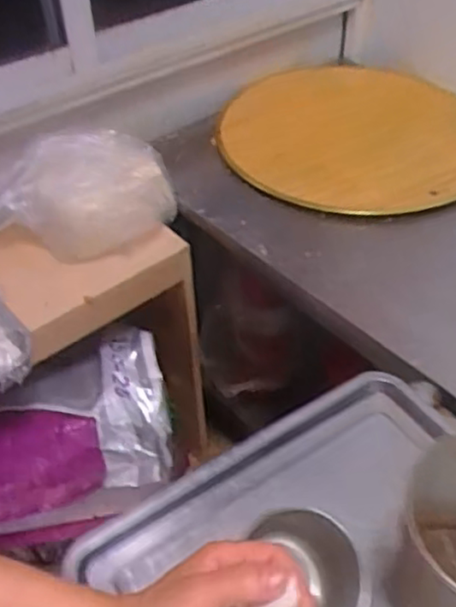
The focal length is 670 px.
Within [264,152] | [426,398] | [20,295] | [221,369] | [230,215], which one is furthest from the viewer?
[221,369]

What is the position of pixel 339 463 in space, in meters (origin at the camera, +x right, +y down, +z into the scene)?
(0.126, 0.182, 0.755)

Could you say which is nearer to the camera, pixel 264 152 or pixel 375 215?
pixel 375 215

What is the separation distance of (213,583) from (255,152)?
0.98 metres

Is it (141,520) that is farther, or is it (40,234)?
(40,234)

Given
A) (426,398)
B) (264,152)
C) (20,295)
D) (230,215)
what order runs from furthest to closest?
1. (264,152)
2. (230,215)
3. (20,295)
4. (426,398)

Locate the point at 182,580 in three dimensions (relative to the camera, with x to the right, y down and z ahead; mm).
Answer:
(-28, 170, 415)

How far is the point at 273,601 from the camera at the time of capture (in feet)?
1.30

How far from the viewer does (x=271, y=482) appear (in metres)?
0.74

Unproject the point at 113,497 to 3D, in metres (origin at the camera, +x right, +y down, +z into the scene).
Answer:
(-0.164, 0.277, 0.966)

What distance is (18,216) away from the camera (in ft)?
3.41

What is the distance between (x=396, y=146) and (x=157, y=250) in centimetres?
48.6

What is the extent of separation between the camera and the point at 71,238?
40.85 inches

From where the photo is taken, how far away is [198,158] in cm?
126.1

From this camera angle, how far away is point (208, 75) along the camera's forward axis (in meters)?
1.24

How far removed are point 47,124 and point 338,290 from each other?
535 millimetres

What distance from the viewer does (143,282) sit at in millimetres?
1066

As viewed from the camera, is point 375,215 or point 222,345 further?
point 222,345

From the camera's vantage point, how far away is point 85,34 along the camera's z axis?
1.11 metres

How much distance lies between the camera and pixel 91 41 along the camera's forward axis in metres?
1.11

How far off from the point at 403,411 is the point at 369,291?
27.7cm

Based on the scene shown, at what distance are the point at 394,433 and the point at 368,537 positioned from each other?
13.8cm
